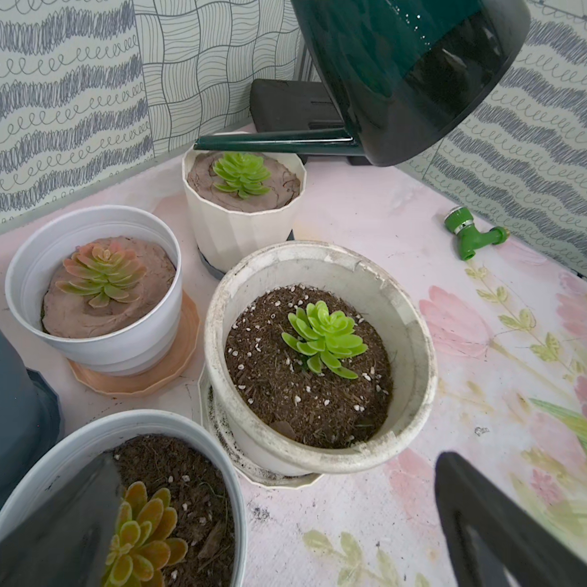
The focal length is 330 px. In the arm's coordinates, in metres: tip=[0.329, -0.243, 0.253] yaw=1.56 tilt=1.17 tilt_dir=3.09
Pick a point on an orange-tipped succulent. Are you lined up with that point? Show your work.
Orange-tipped succulent: at (145, 530)
Spot straight below the gripper: (249, 545)
Offset right in the picture ~ -0.060 m
Offset up in the picture ~ -0.003 m
Picture right, in the arm's axes = (cos(yaw), sin(yaw)) = (cos(1.56), sin(1.56)) = (0.011, 1.000)
Picture up, in the arm's axes = (-sin(yaw), cos(yaw)) = (-1.000, 0.011)
Move = offset right * picture right + offset up * picture up = -0.060 * (0.011, 1.000) + (-0.003) * (-1.000, 0.011) = (0.002, -0.060) m
New position = tip + move = (0.329, -0.243) + (0.002, -0.060) = (0.331, -0.303) m
Distance to move = sqrt(0.002**2 + (-0.060)**2) = 0.060 m
Lined up (within 0.02 m)? 0.060 >= 0.02, so no
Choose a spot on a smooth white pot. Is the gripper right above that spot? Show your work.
Smooth white pot: at (98, 345)
Spot straight below the gripper: (249, 545)
Offset right in the picture ~ -0.116 m
Offset up in the picture ~ 0.098 m
Picture right, in the arm's axes = (cos(yaw), sin(yaw)) = (cos(1.56), sin(1.56)) = (0.011, 1.000)
Picture up, in the arm's axes = (-sin(yaw), cos(yaw)) = (-1.000, 0.011)
Move = offset right * picture right + offset up * picture up = -0.116 * (0.011, 1.000) + 0.098 * (-1.000, 0.011) = (-0.099, -0.115) m
New position = tip + move = (0.329, -0.243) + (-0.099, -0.115) = (0.230, -0.358) m
Distance to move = sqrt((-0.099)**2 + (-0.115)**2) = 0.152 m
Lined up (within 0.02 m)? 0.152 >= 0.02, so no
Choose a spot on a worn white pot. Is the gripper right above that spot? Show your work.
Worn white pot: at (322, 253)
Spot straight below the gripper: (249, 545)
Offset right in the picture ~ 0.048 m
Offset up in the picture ~ 0.182 m
Picture right, in the arm's axes = (cos(yaw), sin(yaw)) = (cos(1.56), sin(1.56)) = (0.011, 1.000)
Picture up, in the arm's axes = (-sin(yaw), cos(yaw)) = (-1.000, 0.011)
Move = offset right * picture right + offset up * picture up = 0.048 * (0.011, 1.000) + 0.182 * (-1.000, 0.011) = (-0.181, 0.050) m
New position = tip + move = (0.329, -0.243) + (-0.181, 0.050) = (0.148, -0.193) m
Distance to move = sqrt((-0.181)**2 + 0.050**2) = 0.188 m
Lined up (within 0.02 m)? 0.188 >= 0.02, so no
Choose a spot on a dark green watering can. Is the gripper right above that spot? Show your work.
Dark green watering can: at (397, 66)
Spot straight below the gripper: (249, 545)
Offset right in the picture ~ 0.092 m
Offset up in the picture ~ 0.264 m
Picture right, in the arm's axes = (cos(yaw), sin(yaw)) = (cos(1.56), sin(1.56)) = (0.011, 1.000)
Picture up, in the arm's axes = (-sin(yaw), cos(yaw)) = (-1.000, 0.011)
Move = offset right * picture right + offset up * picture up = 0.092 * (0.011, 1.000) + 0.264 * (-1.000, 0.011) = (-0.263, 0.095) m
New position = tip + move = (0.329, -0.243) + (-0.263, 0.095) = (0.066, -0.148) m
Distance to move = sqrt((-0.263)**2 + 0.095**2) = 0.280 m
Lined up (within 0.02 m)? 0.280 >= 0.02, so no
